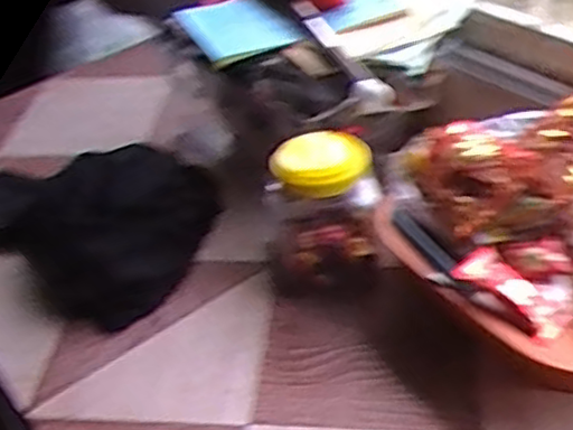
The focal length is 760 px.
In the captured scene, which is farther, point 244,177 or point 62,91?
point 62,91

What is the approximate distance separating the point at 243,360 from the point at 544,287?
0.969ft

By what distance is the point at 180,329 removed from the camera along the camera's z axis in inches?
31.00

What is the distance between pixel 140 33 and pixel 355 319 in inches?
28.04

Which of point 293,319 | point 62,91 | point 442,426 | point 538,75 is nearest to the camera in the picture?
point 442,426

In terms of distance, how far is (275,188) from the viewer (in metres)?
0.76

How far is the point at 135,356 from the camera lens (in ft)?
2.48

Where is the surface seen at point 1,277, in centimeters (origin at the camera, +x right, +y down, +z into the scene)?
(-32.5, 7.1, 86.3)

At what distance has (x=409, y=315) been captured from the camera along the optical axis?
2.470 feet

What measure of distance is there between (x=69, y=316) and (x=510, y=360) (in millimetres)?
453

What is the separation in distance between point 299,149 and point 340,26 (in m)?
0.22

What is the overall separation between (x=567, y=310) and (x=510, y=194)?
0.391 feet

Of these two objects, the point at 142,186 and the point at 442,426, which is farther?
the point at 142,186

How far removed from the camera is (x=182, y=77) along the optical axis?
106.9 centimetres

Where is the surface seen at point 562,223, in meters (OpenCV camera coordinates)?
(0.252, 0.008, 0.694)

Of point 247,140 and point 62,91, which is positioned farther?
point 62,91

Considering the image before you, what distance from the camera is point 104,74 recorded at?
1.24m

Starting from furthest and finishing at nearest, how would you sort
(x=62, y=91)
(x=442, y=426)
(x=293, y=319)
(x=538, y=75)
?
1. (x=62, y=91)
2. (x=538, y=75)
3. (x=293, y=319)
4. (x=442, y=426)

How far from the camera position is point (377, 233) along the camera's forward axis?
774 mm

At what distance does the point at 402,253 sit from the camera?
2.571 feet

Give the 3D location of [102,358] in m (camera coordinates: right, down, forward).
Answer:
(-0.186, 0.145, 0.765)

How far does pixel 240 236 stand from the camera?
88.0 cm

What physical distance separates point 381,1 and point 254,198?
11.56 inches
